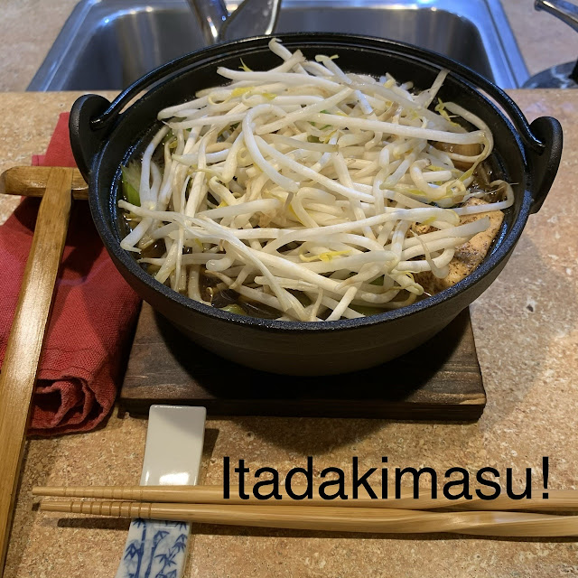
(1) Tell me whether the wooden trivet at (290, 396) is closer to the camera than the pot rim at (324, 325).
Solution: no
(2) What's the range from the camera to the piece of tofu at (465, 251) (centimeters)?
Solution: 40.2 cm
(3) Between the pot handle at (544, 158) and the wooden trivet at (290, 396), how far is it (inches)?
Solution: 6.5 in
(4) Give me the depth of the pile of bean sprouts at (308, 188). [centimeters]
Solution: 39.7 cm
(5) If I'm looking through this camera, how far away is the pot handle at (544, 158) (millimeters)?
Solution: 380 mm
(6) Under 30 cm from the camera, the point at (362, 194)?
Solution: no
